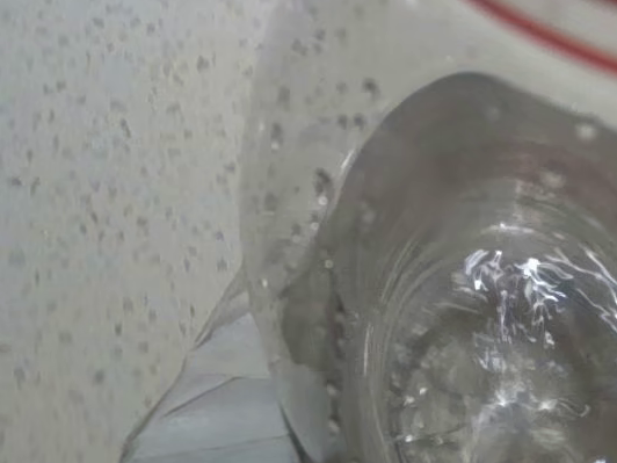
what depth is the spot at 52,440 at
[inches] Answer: 8.9 inches
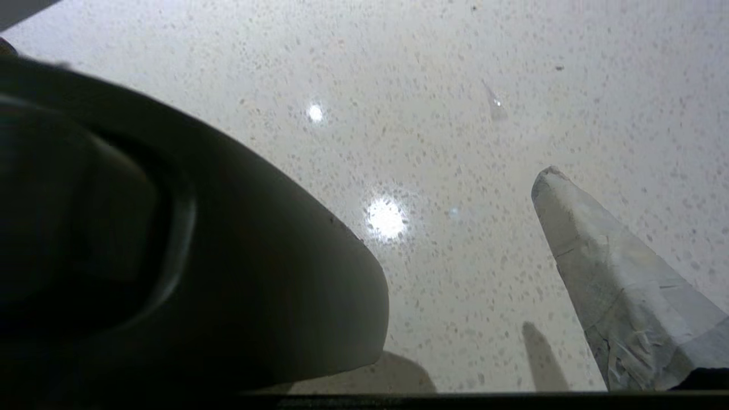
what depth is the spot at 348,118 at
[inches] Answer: 9.9 inches
